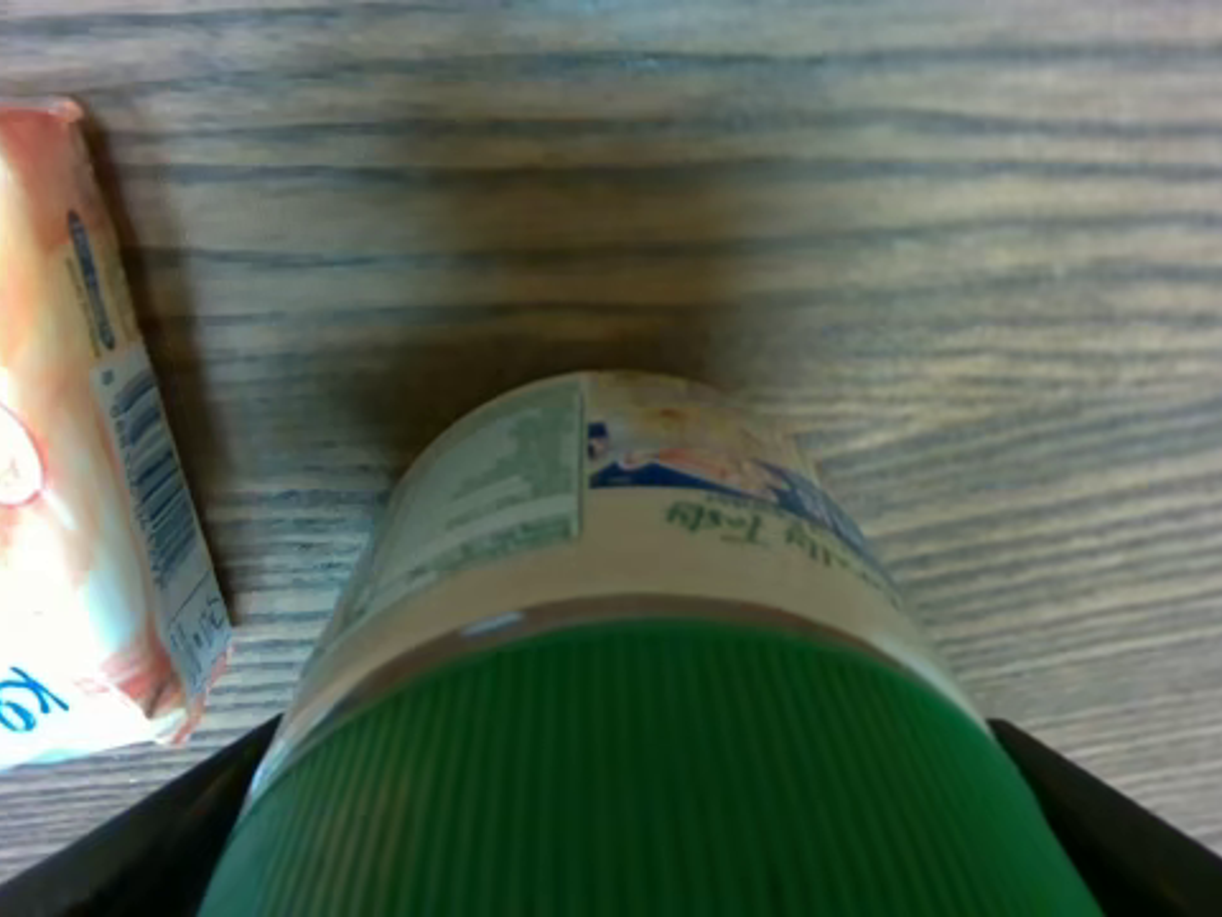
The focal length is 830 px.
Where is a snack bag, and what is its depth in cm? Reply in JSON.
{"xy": [34, 599], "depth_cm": 8.9}
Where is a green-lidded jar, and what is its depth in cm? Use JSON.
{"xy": [635, 722], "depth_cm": 5.6}
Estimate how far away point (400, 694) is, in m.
0.062
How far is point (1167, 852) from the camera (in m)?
0.063
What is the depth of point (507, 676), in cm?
6.0
